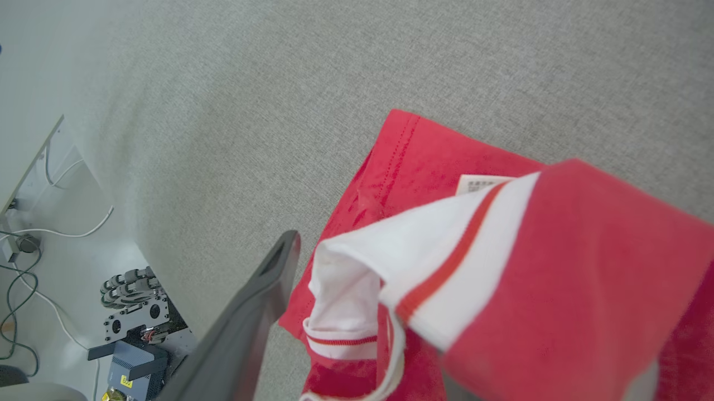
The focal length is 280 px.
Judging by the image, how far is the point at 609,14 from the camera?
0.465ft

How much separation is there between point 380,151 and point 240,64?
151mm

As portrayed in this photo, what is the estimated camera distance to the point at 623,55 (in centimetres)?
13.6

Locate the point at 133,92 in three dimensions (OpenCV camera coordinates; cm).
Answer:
(-24.1, -11.8, 28.6)

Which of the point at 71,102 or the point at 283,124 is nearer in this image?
the point at 283,124

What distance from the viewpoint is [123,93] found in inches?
11.60

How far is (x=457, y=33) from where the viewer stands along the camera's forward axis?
165mm

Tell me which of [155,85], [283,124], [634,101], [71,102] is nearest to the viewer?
[634,101]

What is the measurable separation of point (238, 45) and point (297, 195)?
149 mm

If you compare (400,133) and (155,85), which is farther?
(155,85)

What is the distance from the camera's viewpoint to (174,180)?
0.781ft

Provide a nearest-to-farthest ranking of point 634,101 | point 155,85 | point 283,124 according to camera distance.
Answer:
point 634,101
point 283,124
point 155,85

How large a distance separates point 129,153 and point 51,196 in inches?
34.67

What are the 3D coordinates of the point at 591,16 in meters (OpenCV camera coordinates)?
(0.131, -0.103, 0.144)

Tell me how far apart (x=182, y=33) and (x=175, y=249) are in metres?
0.21

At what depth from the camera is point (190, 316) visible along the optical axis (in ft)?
0.70

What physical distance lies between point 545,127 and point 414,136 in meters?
0.07

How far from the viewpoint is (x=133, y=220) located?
0.25 metres

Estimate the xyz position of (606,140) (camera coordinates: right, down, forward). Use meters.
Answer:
(0.123, -0.030, 0.131)

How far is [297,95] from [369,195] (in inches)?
3.77

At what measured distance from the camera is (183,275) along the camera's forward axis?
0.22 m

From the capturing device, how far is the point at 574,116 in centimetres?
13.7
